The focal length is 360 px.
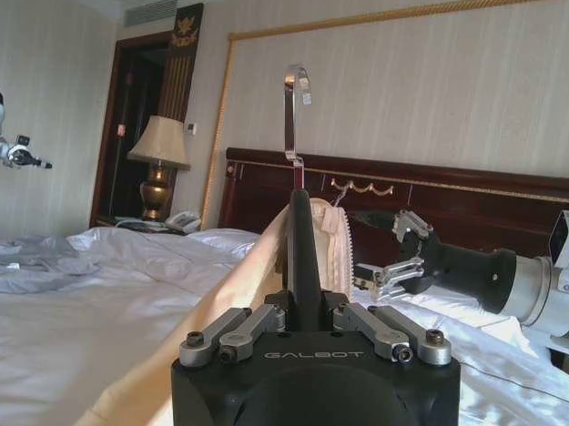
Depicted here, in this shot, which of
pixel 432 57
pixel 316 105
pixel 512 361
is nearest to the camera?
pixel 512 361

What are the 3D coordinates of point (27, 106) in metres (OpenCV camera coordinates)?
(-2.100, -0.876, 2.924)

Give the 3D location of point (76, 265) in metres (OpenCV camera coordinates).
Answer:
(-0.570, 0.143, 0.973)

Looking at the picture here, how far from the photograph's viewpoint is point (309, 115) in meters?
2.142

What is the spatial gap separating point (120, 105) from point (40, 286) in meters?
2.984

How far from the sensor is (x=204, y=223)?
2.566m

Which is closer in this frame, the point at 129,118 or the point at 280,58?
the point at 280,58

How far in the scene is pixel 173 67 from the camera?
2.842m

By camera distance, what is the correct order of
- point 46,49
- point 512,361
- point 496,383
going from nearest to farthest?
point 496,383
point 512,361
point 46,49

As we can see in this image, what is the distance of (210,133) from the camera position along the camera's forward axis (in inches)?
102.00

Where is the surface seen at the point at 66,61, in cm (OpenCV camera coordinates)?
(-188.0, -131.1, 309.4)

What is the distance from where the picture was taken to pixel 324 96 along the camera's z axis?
2.095 metres

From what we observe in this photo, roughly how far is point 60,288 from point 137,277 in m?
0.245

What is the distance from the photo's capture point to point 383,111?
189.2 cm

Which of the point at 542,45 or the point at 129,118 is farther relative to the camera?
the point at 129,118

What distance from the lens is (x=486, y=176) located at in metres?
1.548

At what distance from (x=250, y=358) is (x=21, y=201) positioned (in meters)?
3.615

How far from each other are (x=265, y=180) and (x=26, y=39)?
2.343 meters

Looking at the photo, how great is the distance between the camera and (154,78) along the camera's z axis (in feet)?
11.508

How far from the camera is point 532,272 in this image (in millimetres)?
342

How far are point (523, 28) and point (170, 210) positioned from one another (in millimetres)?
2416

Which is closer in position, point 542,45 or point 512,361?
point 512,361

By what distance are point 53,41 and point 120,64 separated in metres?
0.541
